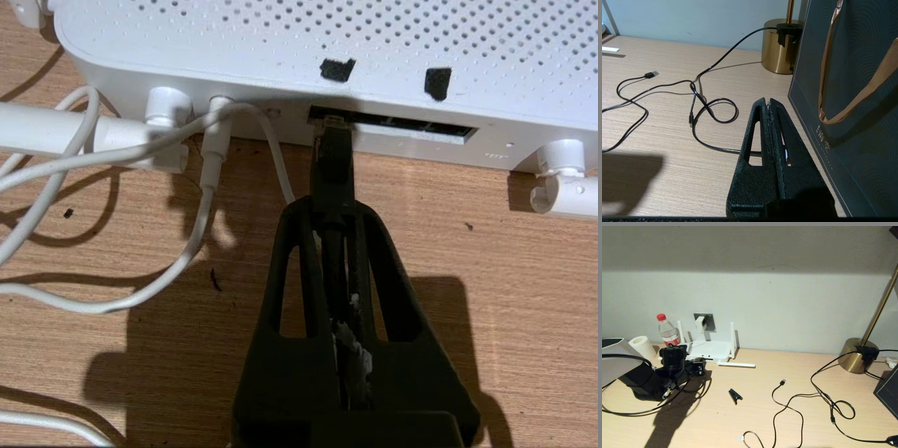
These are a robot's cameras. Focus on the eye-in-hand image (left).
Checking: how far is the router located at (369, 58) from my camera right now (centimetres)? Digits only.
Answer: 13
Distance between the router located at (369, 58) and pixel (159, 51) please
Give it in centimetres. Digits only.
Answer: 6
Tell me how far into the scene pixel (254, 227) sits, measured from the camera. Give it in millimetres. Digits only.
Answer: 145
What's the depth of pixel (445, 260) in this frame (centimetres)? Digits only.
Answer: 15
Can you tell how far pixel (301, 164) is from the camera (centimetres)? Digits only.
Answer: 15
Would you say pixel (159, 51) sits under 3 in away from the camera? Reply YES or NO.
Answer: NO
